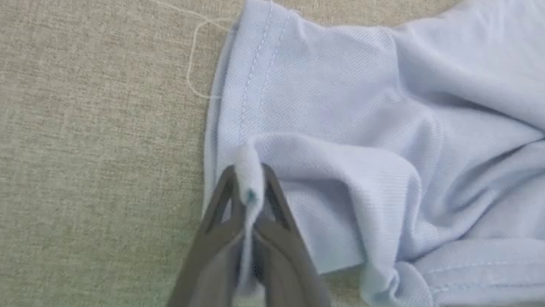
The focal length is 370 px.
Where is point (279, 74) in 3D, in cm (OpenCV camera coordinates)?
(0.3, -3.1, 14.1)

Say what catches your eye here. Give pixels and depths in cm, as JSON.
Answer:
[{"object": "cloth", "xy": [428, 141], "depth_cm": 14.9}]

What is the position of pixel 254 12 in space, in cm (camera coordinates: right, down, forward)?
(-0.7, -5.4, 13.9)

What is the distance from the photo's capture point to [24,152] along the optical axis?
112 millimetres

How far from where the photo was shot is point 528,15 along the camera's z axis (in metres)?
0.232

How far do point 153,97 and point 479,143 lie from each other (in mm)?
137

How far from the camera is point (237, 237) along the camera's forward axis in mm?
76

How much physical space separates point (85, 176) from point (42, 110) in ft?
0.091

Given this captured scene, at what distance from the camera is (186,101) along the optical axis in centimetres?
13.7

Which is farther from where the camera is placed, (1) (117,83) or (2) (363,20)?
(2) (363,20)

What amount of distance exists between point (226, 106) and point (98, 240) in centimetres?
6.5

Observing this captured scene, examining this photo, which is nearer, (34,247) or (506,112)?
(34,247)

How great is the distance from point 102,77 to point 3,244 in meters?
0.065

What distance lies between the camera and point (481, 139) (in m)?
0.164

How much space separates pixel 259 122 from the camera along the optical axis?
13.4 centimetres

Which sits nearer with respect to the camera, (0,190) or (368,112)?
(0,190)

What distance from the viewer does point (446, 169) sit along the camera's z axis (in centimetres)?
15.2

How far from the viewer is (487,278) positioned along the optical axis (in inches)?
5.12
